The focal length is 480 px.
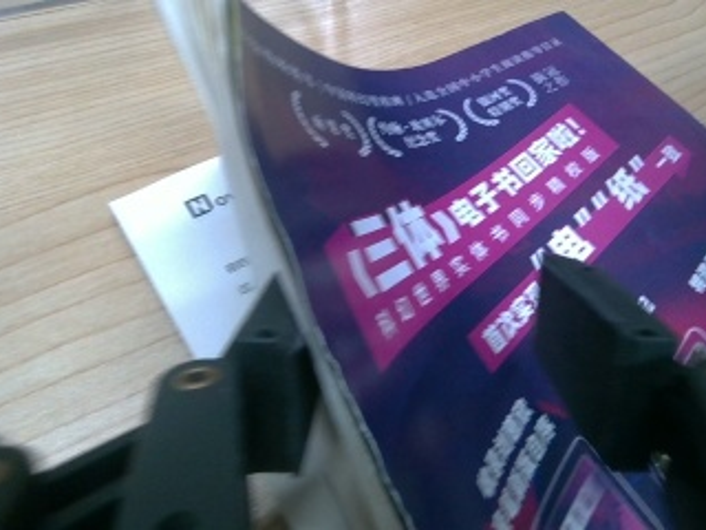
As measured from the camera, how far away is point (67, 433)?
110mm

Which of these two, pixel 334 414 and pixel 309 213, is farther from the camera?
pixel 309 213

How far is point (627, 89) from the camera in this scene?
0.168m

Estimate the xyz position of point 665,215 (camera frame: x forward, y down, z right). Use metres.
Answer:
(0.140, -0.015, 0.095)

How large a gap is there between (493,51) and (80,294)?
6.04 inches

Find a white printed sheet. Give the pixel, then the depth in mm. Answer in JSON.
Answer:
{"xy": [195, 259], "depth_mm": 131}

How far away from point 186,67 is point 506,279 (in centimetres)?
12.7

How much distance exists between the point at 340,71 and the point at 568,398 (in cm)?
12.6

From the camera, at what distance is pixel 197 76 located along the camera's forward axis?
16.4 cm

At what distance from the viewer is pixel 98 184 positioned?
0.141m

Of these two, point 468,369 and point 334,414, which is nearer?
point 334,414

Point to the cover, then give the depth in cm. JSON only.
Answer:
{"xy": [444, 274], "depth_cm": 12.4}

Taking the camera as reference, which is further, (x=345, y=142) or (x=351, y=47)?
(x=351, y=47)

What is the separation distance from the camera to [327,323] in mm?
95

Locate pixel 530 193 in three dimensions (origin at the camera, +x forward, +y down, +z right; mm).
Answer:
(139, -21, 53)

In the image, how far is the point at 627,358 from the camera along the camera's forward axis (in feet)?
0.218

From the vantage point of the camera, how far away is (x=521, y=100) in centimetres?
15.9

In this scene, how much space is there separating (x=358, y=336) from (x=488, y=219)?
0.060 m

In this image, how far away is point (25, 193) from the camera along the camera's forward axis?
13.8cm
